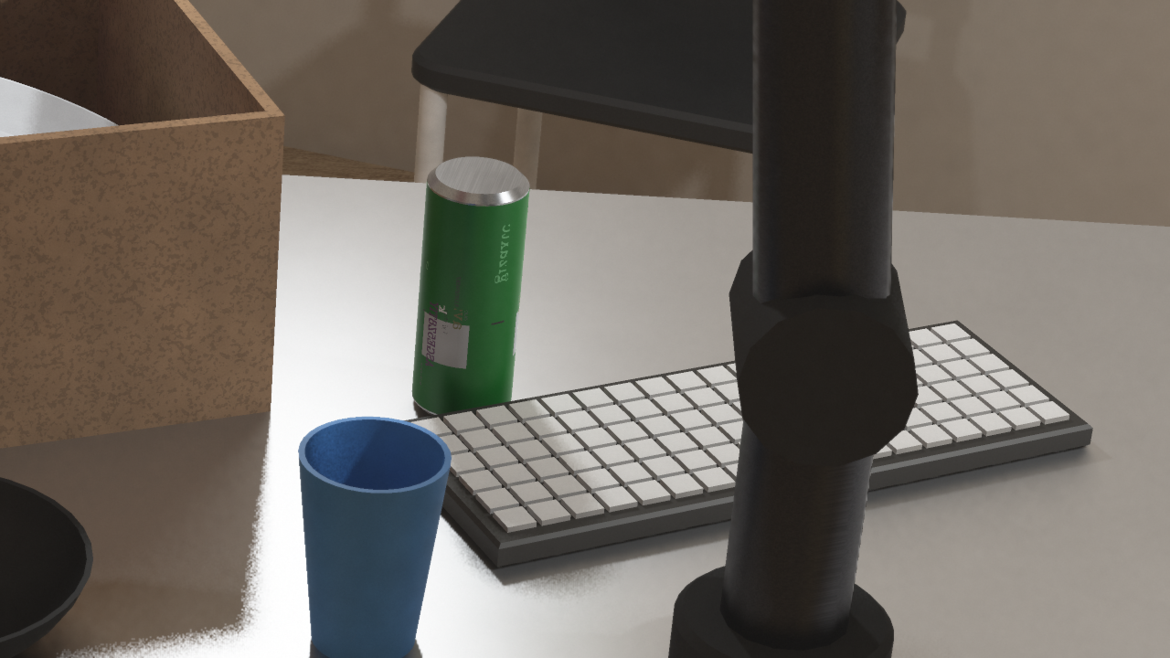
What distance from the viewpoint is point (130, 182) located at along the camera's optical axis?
1.630 m

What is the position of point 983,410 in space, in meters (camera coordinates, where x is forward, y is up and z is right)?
(1.760, -0.044, 0.213)

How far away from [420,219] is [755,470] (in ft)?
1.712

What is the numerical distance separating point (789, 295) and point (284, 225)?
22.42 inches

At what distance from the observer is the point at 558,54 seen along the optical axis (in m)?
3.317

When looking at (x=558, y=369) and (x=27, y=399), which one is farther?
(x=558, y=369)

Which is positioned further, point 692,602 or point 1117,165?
point 1117,165

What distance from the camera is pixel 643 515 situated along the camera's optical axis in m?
1.639

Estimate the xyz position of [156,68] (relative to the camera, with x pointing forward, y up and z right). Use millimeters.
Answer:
(1814, 144, -236)

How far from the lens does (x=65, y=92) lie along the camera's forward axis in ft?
6.304

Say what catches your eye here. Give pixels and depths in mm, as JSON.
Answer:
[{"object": "cup", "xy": [369, 531], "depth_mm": 1480}, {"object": "can", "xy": [470, 284], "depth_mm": 1691}]

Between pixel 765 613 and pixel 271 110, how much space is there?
1.227 feet

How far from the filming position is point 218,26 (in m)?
4.115

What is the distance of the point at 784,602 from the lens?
1490mm

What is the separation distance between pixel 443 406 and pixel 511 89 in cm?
155.0

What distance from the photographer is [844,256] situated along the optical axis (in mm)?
1410

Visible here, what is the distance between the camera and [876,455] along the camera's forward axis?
1709 millimetres
